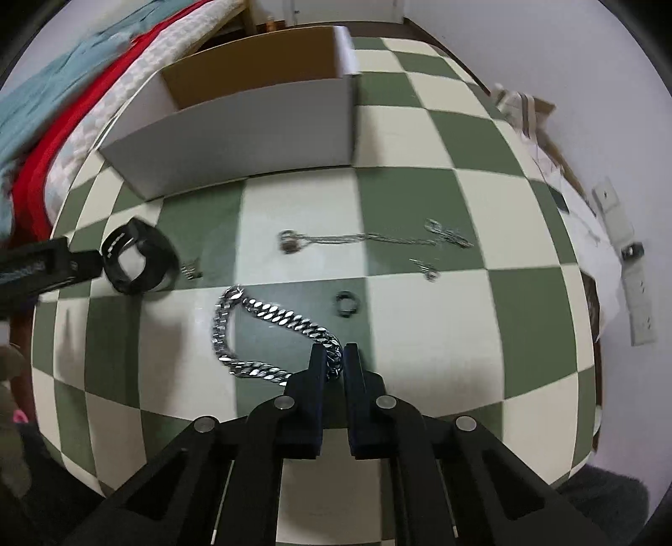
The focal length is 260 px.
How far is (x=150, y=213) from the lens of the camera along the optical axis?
162 mm

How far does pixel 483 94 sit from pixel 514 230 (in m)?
0.20

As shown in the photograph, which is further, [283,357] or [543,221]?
[543,221]

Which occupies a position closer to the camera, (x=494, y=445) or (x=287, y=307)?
(x=494, y=445)

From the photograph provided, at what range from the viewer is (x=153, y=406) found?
0.12 m

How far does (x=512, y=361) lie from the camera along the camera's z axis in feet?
0.40

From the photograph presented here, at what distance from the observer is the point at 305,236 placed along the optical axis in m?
0.15

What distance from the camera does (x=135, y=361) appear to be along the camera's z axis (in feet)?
0.42

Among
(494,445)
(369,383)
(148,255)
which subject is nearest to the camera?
(494,445)

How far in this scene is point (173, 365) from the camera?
0.417 ft

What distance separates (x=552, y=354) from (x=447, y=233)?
109mm

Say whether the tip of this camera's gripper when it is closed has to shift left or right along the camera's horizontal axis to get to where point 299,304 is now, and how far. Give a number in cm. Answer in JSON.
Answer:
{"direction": "left", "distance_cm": 2.0}

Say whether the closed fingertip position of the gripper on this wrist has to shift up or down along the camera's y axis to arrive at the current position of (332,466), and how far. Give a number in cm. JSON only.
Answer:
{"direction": "down", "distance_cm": 5.7}

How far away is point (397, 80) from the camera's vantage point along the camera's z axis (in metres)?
0.20

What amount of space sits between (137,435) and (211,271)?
126mm

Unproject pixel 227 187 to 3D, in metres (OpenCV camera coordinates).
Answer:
(-0.076, -0.069, 0.163)

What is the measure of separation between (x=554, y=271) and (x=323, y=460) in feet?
0.63

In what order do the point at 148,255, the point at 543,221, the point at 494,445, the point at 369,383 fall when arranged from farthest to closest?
the point at 543,221 → the point at 148,255 → the point at 369,383 → the point at 494,445

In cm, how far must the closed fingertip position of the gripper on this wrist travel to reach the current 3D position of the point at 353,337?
1.3

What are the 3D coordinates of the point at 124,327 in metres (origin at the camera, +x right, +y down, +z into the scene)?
(-0.147, 0.030, 0.135)

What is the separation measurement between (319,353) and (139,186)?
0.19 meters

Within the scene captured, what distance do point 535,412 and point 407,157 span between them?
0.637ft

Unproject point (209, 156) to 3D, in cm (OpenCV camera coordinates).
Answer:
(-8.4, -8.6, 14.3)

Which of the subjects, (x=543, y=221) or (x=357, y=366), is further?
(x=543, y=221)

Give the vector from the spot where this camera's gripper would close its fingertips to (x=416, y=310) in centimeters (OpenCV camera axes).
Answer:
(4.2, -2.3, 0.4)

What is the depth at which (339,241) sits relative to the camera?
0.480 ft

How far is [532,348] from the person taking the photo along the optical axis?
0.12 meters
